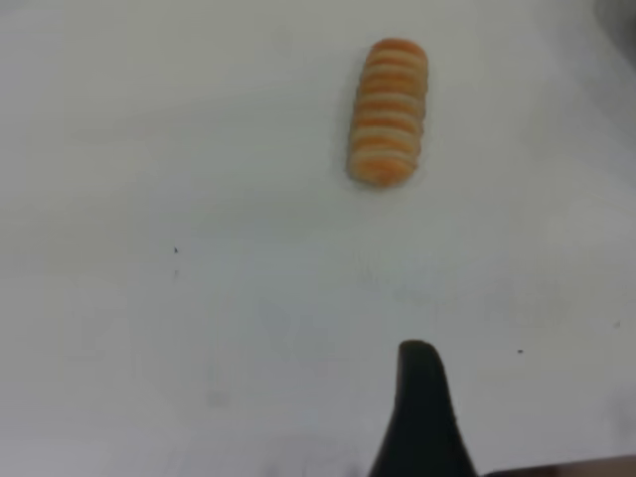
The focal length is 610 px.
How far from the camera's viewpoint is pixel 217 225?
535 millimetres

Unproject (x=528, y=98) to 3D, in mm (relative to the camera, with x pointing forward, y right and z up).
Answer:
(585, 194, 141)

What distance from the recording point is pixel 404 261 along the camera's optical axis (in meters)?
0.525

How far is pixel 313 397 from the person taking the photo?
0.483 m

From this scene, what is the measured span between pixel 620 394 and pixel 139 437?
0.378 m

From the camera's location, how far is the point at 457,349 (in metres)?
0.498

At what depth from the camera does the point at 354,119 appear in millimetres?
542

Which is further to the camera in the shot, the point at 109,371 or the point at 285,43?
the point at 285,43

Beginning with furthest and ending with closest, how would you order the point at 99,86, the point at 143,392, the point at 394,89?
the point at 99,86, the point at 394,89, the point at 143,392

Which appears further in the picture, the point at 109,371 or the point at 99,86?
the point at 99,86

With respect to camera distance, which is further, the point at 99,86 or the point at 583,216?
the point at 99,86

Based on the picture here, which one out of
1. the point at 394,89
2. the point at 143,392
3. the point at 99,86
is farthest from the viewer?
the point at 99,86

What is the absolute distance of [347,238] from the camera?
20.95 inches

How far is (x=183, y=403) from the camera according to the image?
48.1 cm

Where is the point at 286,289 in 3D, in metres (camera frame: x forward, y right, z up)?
(0.515, -0.032, -0.037)

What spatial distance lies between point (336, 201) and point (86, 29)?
0.308m

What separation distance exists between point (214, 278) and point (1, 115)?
26.1 cm

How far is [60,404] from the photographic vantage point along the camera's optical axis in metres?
0.480

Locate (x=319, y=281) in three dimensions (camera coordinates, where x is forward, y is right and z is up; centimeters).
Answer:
(51.8, -0.5, -3.1)

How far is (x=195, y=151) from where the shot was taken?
0.561m

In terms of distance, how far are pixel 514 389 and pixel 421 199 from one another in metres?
0.179

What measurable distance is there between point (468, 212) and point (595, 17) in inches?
10.18

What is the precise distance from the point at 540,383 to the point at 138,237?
1.167 feet
